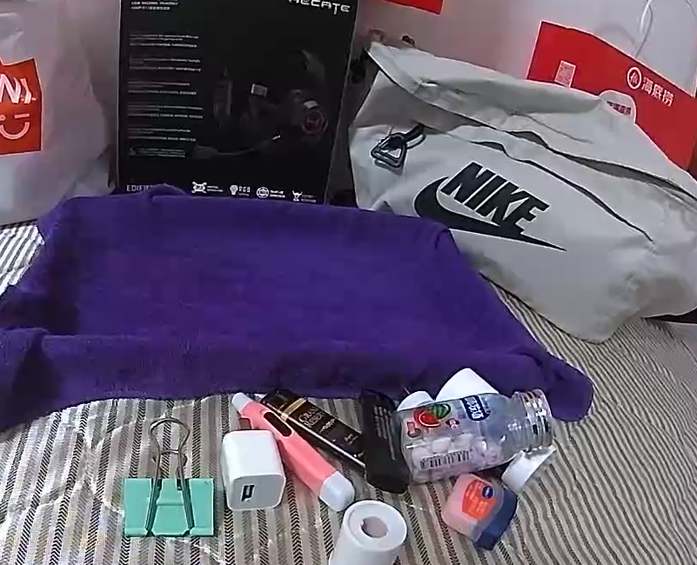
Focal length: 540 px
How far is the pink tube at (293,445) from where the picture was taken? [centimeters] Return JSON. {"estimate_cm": 25.9}
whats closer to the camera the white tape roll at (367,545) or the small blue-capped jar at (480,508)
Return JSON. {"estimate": "white tape roll"}
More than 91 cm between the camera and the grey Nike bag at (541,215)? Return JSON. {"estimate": false}
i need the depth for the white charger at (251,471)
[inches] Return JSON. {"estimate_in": 8.8}
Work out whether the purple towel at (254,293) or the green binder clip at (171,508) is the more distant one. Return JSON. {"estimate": "purple towel"}
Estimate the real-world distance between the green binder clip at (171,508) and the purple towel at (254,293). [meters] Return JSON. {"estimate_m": 0.200}
